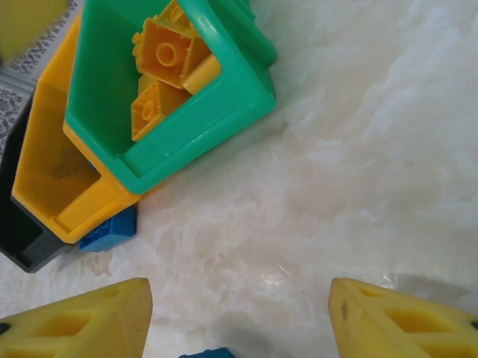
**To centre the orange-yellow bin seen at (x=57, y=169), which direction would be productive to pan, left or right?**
Left

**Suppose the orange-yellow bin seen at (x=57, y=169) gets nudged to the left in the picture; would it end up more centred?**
No

